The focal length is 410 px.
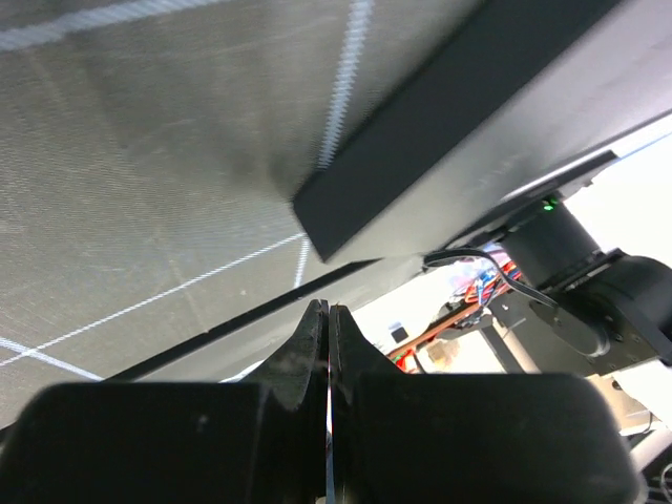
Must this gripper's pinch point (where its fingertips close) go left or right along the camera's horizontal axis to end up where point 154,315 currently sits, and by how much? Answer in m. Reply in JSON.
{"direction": "left", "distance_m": 0.071}

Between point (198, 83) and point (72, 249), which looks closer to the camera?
point (198, 83)

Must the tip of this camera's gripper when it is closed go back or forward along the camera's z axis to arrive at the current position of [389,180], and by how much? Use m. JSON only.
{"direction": "back", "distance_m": 0.029}

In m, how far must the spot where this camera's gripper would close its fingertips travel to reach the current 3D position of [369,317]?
0.31

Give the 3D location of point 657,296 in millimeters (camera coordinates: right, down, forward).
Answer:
(228, 30, 289)

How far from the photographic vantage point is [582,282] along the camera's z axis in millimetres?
312

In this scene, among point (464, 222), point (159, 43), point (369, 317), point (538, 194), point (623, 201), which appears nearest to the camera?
point (159, 43)

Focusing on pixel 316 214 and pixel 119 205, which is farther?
pixel 316 214

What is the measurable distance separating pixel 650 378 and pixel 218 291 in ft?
0.97

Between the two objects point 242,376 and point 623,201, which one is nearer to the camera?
point 242,376

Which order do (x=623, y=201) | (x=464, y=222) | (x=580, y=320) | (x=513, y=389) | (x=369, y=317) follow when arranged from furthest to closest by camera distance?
(x=623, y=201), (x=369, y=317), (x=580, y=320), (x=464, y=222), (x=513, y=389)

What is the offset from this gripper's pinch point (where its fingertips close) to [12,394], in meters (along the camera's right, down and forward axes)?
(-0.125, 0.037, 0.011)

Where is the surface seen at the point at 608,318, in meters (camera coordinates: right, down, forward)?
(0.194, 0.046, 0.292)

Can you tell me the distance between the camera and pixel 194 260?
5.68 inches

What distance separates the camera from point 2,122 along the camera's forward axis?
67mm

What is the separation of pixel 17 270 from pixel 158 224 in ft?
0.11

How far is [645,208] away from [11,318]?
70.4 centimetres

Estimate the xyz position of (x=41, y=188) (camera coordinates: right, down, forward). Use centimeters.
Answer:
(-6.0, -1.3, 8.3)

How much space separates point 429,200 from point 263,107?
0.208 ft

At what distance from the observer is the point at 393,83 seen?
0.11 metres

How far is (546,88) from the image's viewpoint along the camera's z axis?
0.10 meters

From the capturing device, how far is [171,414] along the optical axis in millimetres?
32

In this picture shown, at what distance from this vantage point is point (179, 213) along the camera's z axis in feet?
0.38

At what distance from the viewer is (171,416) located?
0.104ft

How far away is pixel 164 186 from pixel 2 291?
0.05 metres

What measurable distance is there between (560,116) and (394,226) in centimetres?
6.5

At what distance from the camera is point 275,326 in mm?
273
